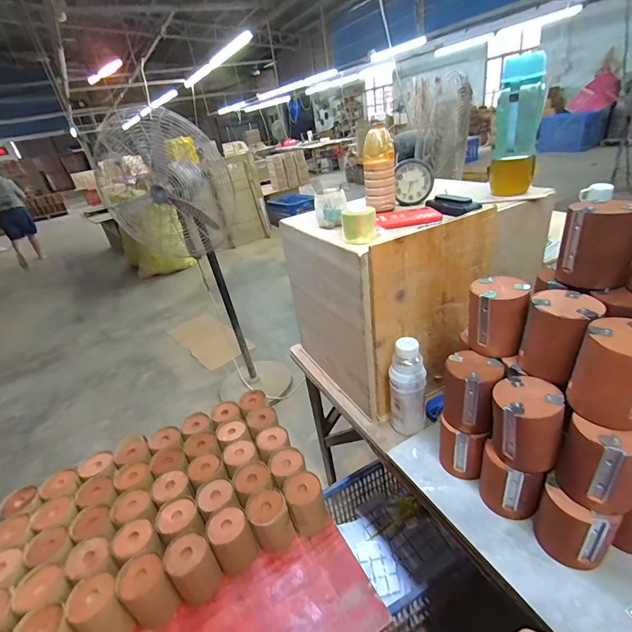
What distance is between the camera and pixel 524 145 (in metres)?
0.680

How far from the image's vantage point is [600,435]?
382 mm

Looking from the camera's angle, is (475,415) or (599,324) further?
(475,415)

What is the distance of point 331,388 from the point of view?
2.740 feet

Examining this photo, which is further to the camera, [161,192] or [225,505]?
[161,192]

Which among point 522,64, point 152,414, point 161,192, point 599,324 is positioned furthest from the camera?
point 152,414

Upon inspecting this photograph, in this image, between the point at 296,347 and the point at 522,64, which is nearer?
the point at 522,64

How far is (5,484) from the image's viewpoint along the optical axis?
1.623 m

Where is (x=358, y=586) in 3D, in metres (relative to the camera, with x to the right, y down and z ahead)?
(0.084, 0.528, 0.687)

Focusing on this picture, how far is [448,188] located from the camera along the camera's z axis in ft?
2.702

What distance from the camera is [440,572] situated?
950 millimetres

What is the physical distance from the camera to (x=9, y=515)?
82.0cm

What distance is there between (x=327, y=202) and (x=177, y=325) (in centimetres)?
240.2

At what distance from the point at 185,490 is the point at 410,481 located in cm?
52.9

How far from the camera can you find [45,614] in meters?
0.633

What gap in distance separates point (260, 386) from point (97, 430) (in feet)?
2.874

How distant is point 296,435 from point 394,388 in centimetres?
118.8

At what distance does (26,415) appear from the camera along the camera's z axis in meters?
2.082

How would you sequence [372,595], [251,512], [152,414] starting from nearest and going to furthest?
1. [372,595]
2. [251,512]
3. [152,414]

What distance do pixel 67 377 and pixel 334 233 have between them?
234.8 cm

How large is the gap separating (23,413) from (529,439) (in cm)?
259.6

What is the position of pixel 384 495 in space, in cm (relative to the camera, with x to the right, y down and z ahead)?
(22.2, 58.5, 114.8)

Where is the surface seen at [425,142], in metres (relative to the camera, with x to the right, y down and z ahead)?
(0.448, -0.710, 1.438)
